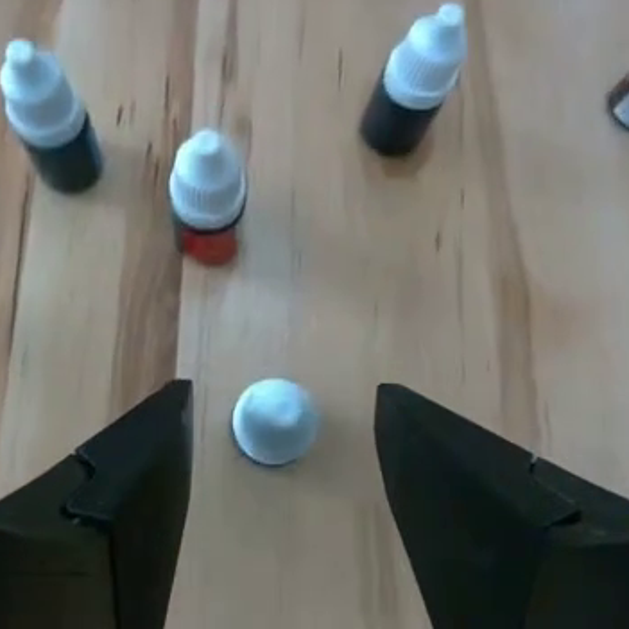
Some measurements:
the small white-capped bottle at (208, 171) width estimate (centimeters):
2
sensor-to-small white-capped bottle at (208, 171) distance (centimeters):
12
